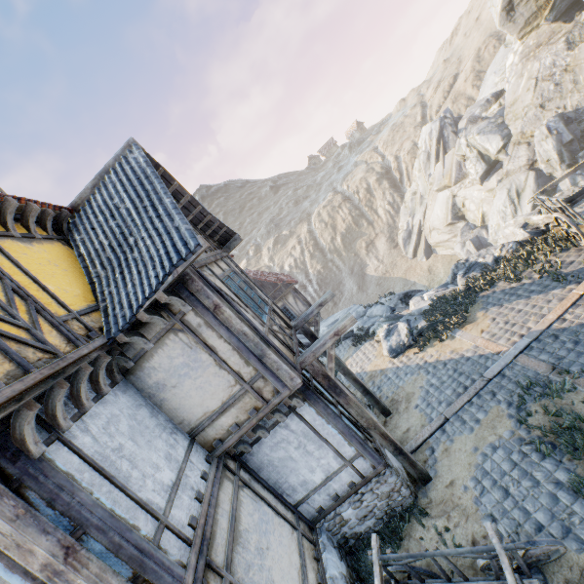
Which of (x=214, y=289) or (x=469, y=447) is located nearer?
(x=214, y=289)

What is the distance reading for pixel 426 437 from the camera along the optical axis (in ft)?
26.2

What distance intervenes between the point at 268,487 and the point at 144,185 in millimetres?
6914

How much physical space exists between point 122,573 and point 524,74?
38.6 meters

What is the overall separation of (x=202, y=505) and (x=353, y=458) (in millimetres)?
3406

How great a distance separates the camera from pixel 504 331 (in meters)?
8.85

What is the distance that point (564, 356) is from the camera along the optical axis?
7043 millimetres

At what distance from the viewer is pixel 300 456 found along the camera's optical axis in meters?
6.86

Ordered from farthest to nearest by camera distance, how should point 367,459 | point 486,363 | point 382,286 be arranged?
point 382,286 > point 486,363 > point 367,459

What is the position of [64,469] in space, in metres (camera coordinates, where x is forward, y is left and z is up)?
(3.63, 2.68, -2.09)

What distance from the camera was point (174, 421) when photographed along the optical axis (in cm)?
595

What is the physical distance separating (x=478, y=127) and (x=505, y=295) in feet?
94.8

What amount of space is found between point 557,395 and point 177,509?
24.0 ft

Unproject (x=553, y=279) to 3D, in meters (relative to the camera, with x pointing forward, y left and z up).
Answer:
(8.90, -7.31, 0.36)

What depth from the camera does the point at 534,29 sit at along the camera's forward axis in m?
26.4

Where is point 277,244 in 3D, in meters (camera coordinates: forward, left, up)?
(69.51, 3.32, 10.70)

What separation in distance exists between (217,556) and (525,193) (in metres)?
31.5

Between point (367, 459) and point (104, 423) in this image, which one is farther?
point (367, 459)

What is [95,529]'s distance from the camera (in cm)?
348

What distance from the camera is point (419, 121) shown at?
54.4 m

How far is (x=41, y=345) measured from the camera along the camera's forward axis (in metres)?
3.92

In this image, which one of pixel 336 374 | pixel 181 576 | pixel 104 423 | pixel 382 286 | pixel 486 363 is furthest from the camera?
pixel 382 286

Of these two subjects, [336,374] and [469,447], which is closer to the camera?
[469,447]
